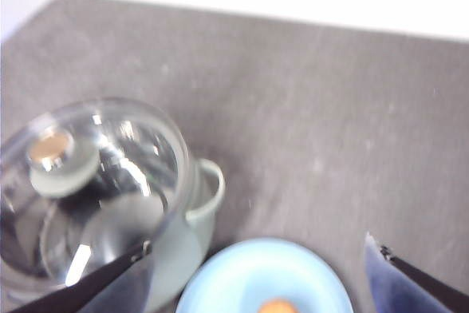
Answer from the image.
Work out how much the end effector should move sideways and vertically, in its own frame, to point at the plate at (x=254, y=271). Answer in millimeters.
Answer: left by 9 millimeters / down by 187 millimeters
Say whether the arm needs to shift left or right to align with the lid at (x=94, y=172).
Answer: left
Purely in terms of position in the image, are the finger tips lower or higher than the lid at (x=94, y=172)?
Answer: lower
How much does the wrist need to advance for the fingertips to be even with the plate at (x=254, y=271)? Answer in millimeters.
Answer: 253 millimeters
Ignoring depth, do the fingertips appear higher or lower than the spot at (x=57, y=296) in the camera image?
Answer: higher
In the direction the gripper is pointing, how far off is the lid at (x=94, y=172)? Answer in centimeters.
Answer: 22.8 centimeters
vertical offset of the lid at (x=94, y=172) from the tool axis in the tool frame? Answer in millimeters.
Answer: down by 49 millimeters
